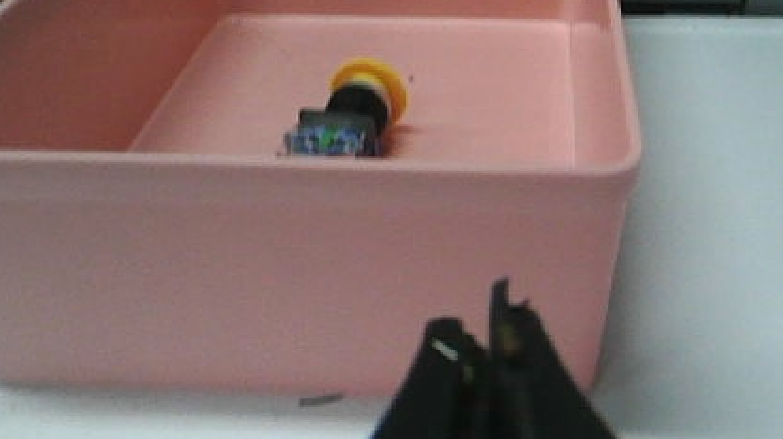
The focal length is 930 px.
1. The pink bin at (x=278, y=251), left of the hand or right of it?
left
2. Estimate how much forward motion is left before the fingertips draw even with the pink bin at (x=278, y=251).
6.1 inches
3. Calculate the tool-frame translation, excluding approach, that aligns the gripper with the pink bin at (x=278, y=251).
left by 2.5 inches, down by 2.5 inches
